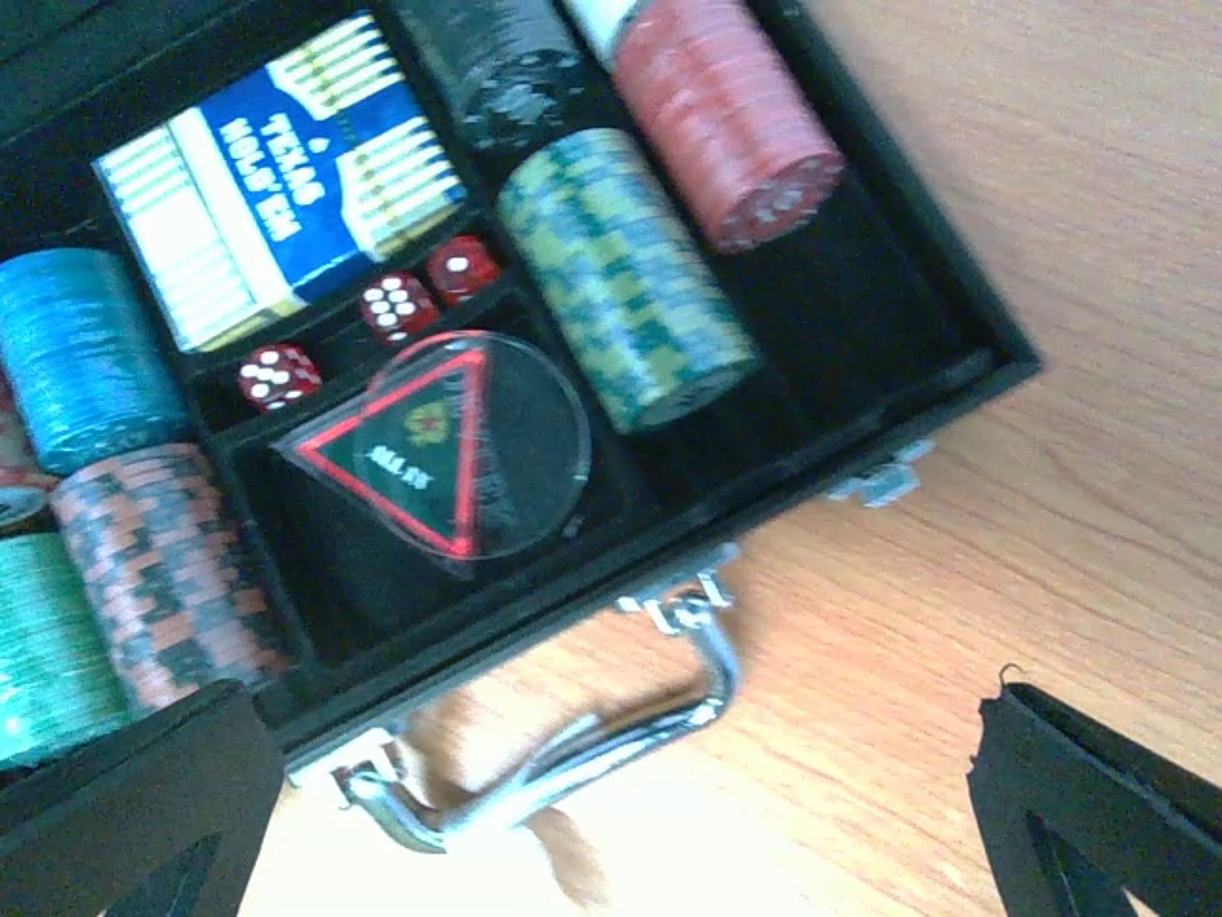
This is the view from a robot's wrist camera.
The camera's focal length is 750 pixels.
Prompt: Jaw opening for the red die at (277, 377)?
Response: 20 millimeters

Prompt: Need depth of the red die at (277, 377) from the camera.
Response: 212 millimeters

